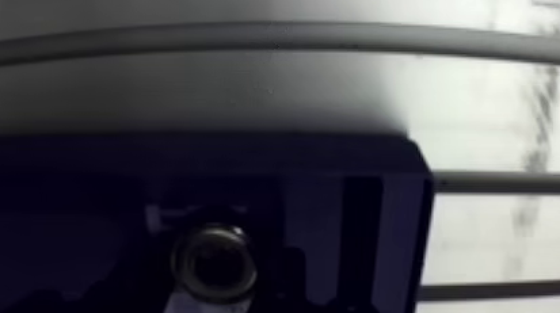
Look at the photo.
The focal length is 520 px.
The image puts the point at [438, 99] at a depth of 0.164 m.
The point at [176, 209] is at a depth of 0.177 m.
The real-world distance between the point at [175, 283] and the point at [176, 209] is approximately 0.027 m.
